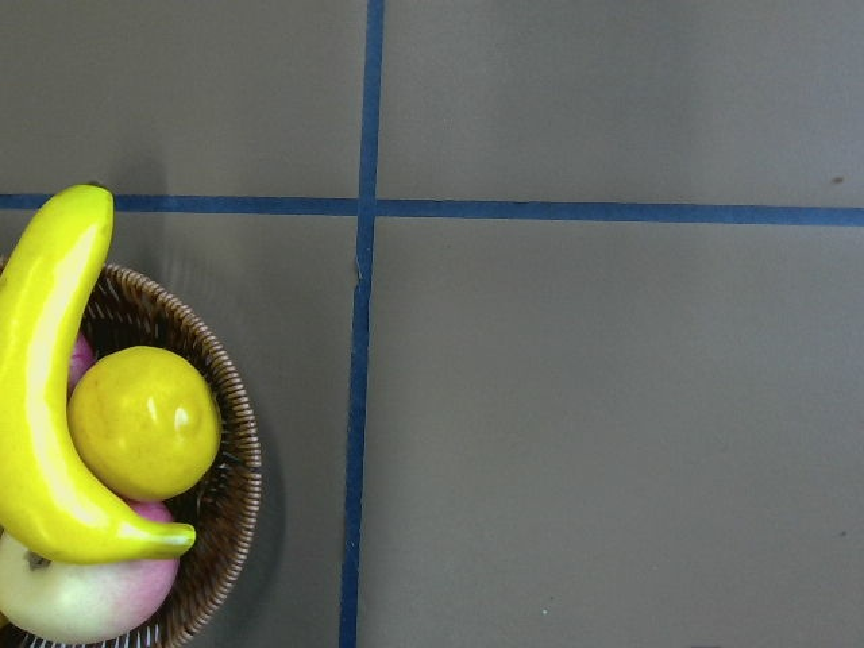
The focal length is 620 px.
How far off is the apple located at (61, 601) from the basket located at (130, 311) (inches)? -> 6.0
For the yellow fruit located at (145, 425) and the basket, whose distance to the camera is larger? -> basket
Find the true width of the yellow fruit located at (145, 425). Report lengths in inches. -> 3.0
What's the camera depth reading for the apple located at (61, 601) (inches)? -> 11.4
